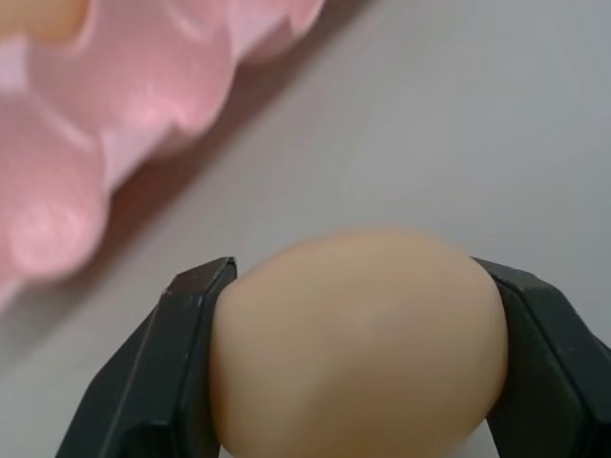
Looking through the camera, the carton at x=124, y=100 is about 13.2 cm away.
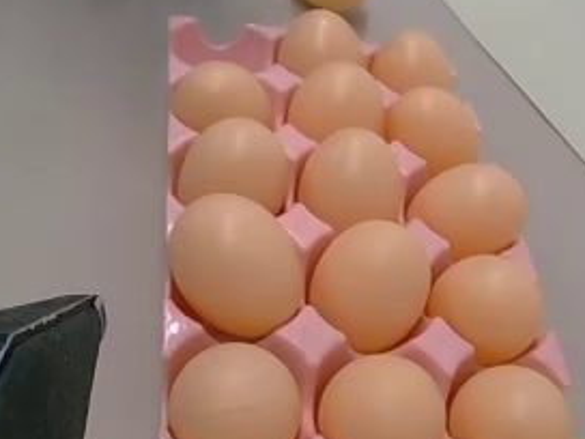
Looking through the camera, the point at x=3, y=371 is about 7.1 cm away.
